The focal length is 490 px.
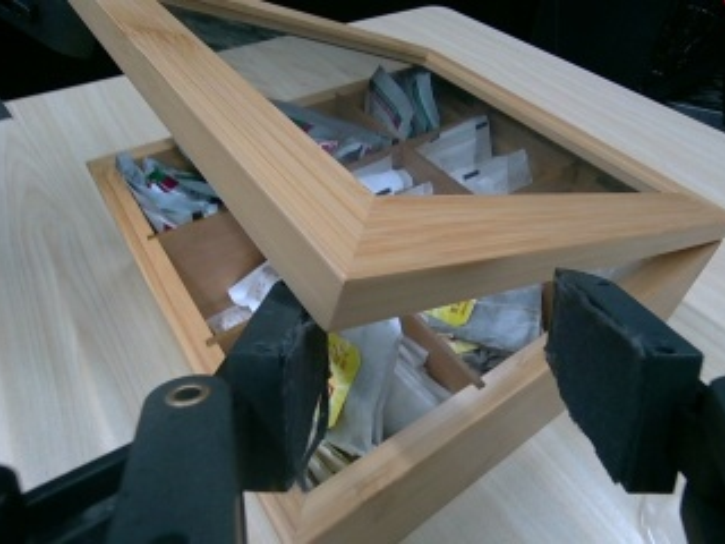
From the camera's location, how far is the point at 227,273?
261mm

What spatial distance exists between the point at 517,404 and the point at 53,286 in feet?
0.92

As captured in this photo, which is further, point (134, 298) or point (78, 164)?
point (78, 164)

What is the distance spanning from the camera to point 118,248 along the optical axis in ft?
1.09

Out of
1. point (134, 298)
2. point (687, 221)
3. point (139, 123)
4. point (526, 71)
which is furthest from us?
point (526, 71)

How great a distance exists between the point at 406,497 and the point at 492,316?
85mm

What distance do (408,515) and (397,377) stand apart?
0.05 metres

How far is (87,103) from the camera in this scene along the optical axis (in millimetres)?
468

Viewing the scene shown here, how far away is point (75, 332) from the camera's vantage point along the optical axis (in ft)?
0.93

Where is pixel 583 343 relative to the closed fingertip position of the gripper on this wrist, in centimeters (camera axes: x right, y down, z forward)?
(2.1, 0.6, -3.1)

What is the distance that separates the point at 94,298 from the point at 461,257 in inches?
10.73

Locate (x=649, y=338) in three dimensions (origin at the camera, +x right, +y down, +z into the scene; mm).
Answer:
(41, 10, 68)

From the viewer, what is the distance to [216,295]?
266 mm

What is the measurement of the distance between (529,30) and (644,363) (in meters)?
1.88

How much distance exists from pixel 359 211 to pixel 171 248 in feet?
0.53

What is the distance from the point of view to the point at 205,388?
0.07m

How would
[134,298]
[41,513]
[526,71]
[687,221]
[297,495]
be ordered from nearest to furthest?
[41,513]
[297,495]
[687,221]
[134,298]
[526,71]

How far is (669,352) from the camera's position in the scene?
0.214ft

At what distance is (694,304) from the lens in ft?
0.95

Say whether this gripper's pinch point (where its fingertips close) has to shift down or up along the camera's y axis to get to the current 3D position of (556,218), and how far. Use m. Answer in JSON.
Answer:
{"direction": "up", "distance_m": 0.023}

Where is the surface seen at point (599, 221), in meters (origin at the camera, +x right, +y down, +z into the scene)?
(0.082, -0.018, 0.165)

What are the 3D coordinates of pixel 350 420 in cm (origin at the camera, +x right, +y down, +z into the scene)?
(-0.4, 5.4, 18.0)

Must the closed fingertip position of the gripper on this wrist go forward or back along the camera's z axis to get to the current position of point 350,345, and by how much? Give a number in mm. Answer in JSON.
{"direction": "forward", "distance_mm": 75}

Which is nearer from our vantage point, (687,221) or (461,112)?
(687,221)

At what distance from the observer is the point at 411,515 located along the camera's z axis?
0.19 meters

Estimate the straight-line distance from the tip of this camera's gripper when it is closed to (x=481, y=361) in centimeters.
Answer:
11.2

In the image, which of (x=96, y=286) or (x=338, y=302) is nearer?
(x=338, y=302)
